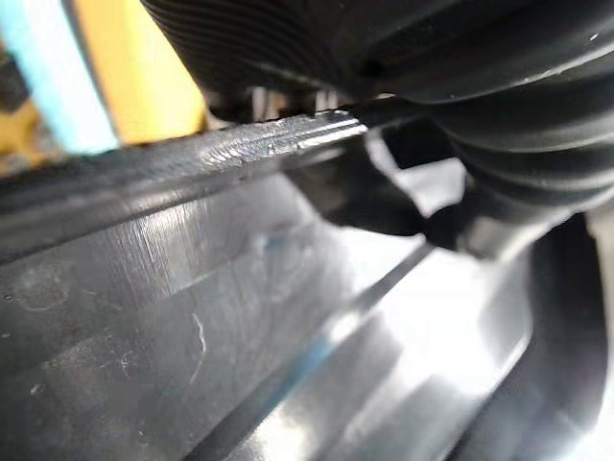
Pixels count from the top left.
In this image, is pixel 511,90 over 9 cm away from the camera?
nope
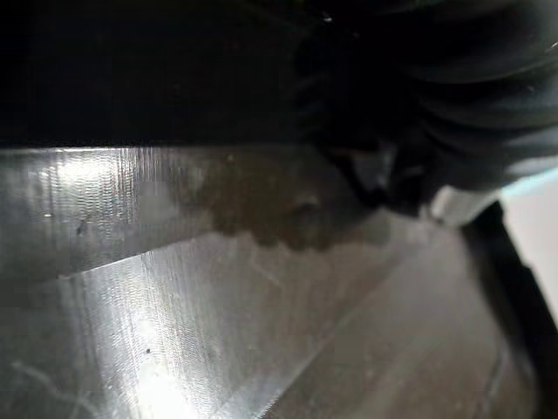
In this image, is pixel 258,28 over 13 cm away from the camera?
nope
